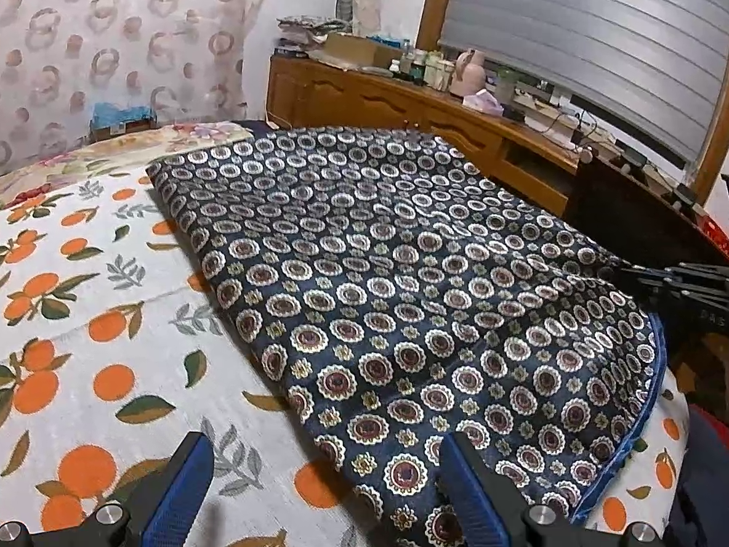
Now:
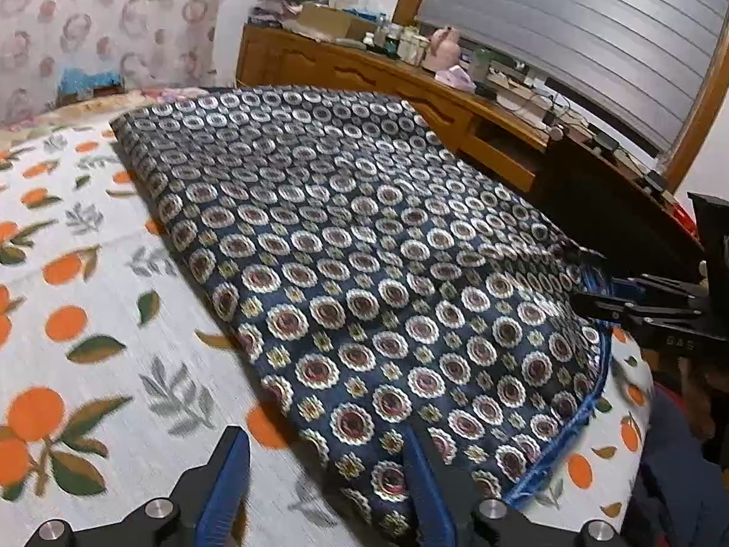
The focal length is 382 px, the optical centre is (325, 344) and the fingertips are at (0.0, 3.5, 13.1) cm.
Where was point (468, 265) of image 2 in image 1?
[509, 315]
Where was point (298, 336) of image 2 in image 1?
[348, 396]
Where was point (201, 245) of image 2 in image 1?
[247, 304]
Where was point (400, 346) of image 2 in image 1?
[447, 398]
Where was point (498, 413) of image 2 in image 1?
[540, 461]
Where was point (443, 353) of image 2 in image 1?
[488, 405]
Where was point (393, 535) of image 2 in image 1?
out of view
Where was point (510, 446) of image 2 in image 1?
[553, 493]
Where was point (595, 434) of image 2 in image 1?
[630, 475]
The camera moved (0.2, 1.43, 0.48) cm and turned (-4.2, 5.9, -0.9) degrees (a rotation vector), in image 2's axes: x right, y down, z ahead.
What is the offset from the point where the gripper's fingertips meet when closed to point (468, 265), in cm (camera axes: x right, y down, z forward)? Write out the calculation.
In image 1: (509, 315)
Lens distortion: too large to triangulate
Depth ≈ 20.8 cm
Right of the camera ≈ 8.4 cm
Down from the camera ≈ -4.6 cm
Offset = (right, down, depth) - fingertips = (8.4, -4.6, 20.8) - (0.0, 3.5, 13.1) = (8.4, -8.1, 7.7) cm
Would the fingertips close on that exact spot? no
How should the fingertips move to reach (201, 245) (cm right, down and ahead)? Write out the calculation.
In image 1: (247, 304)
Lens distortion: too large to triangulate
Depth ≈ 17.1 cm
Right of the camera ≈ -5.9 cm
Down from the camera ≈ -4.7 cm
Offset = (right, down, depth) - fingertips = (-5.9, -4.7, 17.1) - (0.0, 3.5, 13.1) = (-5.9, -8.2, 4.0) cm
Would the fingertips close on that exact spot? no
